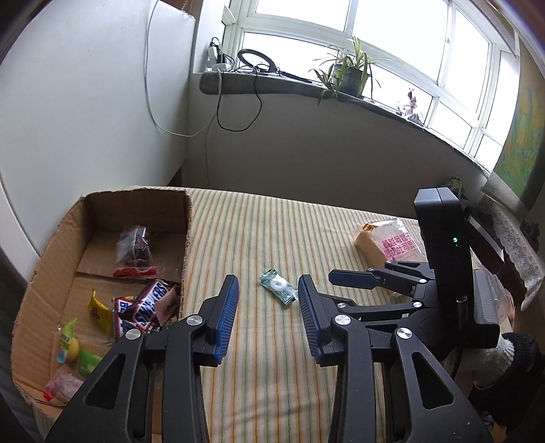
What distance is point x=440, y=206 from the camera at? Use centimetres. Number only.
7.8
Estimate the distance between the camera and point x=161, y=127. Use centimetres. Number only.
43.0
Does the camera see point x=330, y=143 from a shorter distance than point x=212, y=341? Answer yes or no.
No
Which of point x=250, y=109 and point x=347, y=155 is at the front, depth-wise?
point x=250, y=109
How far is point x=126, y=251 from where the picture was taken? Use centimetres. Number only.
18.5
What is the Euclidean distance between point x=440, y=206 and point x=330, y=143? Use centimetres. Number only.
63.3
